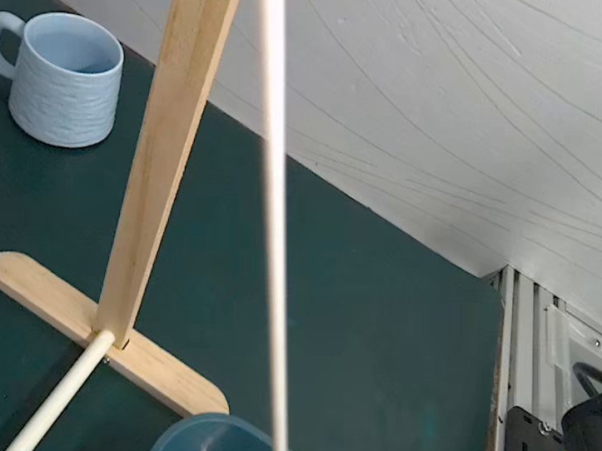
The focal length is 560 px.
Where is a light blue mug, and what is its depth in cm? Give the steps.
Location: (66, 89)
Endpoints: (51, 144), (52, 12)
Apparent size = sqrt((52 - 51)**2 + (144 - 12)**2) = 132 px
Actual size ~ 12.1 cm
Distance = focal length * actual size / apparent size = 560 * 12.1 / 132 = 51.3 cm
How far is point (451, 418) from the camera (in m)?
0.534
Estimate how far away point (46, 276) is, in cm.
44.8
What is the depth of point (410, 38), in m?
0.634
